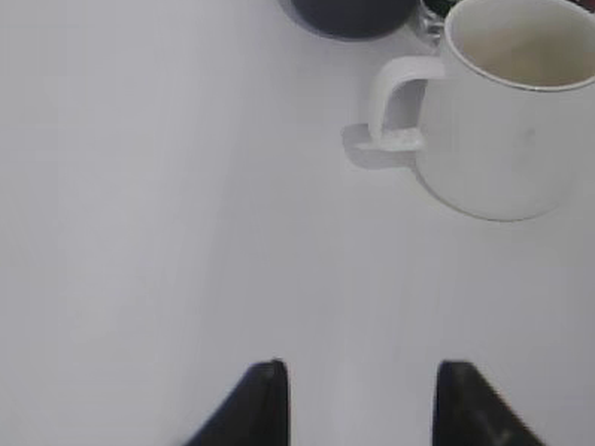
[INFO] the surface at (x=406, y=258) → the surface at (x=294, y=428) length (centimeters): 10
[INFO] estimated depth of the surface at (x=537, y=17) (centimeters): 37
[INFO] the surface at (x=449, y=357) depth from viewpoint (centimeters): 33
